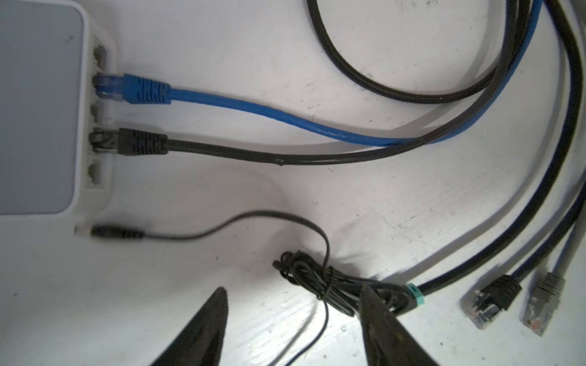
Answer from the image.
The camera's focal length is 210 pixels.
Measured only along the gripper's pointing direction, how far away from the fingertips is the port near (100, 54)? About 0.074 metres, forward only.
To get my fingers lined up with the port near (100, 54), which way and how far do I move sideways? Probably 0.107 metres left.
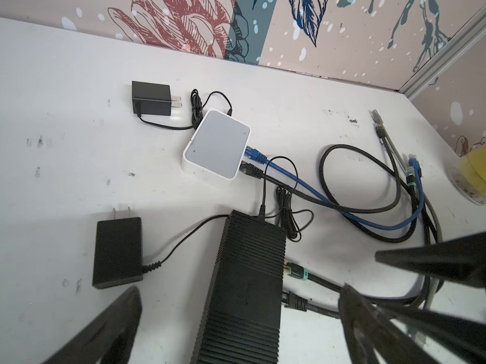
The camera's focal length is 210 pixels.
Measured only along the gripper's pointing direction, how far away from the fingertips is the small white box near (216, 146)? About 0.195 metres, forward only.
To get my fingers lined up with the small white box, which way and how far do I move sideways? Probably 0.025 metres left.
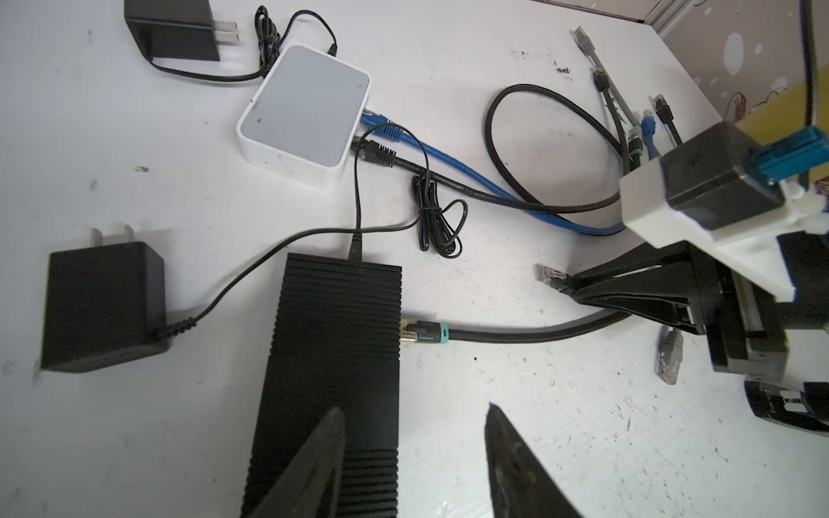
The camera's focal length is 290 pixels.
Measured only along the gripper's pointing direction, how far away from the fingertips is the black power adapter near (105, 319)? About 0.042 metres, forward only.
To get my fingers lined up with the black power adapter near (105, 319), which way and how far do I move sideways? Probably 0.133 metres left.
